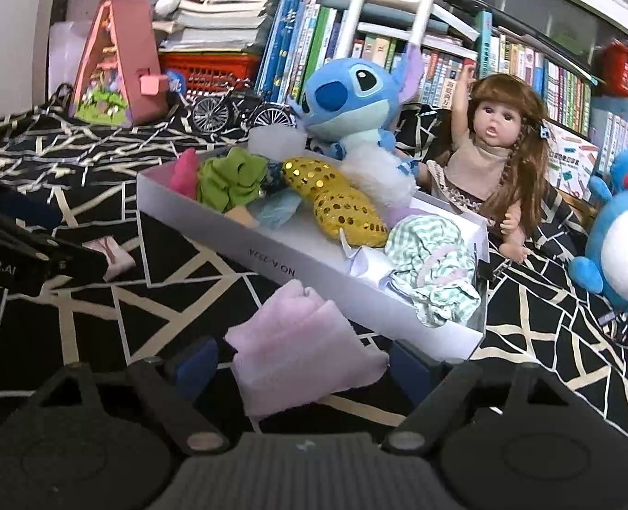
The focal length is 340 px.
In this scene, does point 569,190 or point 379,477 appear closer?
point 379,477

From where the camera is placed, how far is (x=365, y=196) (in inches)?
11.66

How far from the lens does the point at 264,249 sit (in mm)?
233

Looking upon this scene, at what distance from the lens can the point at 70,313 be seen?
17.0cm

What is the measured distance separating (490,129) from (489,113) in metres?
0.022

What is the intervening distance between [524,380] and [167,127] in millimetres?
607

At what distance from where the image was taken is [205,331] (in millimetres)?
190

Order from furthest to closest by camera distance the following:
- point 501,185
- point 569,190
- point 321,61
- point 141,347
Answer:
1. point 321,61
2. point 569,190
3. point 501,185
4. point 141,347

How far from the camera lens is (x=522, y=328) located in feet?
0.844

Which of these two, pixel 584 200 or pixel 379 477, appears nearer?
pixel 379 477

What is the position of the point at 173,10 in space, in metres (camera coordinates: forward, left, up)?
(0.490, 0.260, 0.460)

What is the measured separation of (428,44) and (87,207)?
51.6 centimetres

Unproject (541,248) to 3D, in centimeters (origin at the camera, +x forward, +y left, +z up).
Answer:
(41.4, -32.2, 0.9)

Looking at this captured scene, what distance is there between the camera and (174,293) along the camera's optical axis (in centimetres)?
21.0

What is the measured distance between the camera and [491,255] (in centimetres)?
36.5

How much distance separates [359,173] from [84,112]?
547 mm

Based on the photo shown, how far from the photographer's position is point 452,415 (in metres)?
0.064

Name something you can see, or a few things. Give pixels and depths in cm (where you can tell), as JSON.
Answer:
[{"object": "folded lilac cloth", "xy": [301, 348], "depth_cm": 12.5}, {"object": "white box", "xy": [264, 260], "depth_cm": 23.7}, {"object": "small folded pale cloth", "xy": [108, 253]}]
